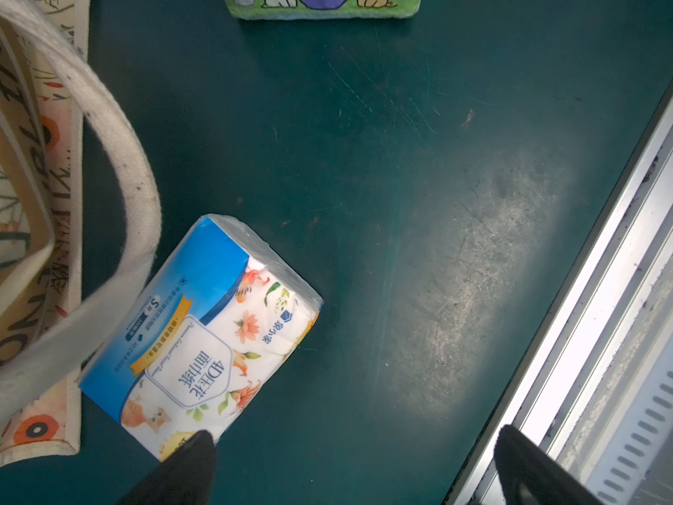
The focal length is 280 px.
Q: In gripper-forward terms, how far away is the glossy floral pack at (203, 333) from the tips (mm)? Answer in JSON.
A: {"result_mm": 60}
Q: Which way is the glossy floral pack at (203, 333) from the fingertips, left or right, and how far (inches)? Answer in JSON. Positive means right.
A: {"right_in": -3.2}
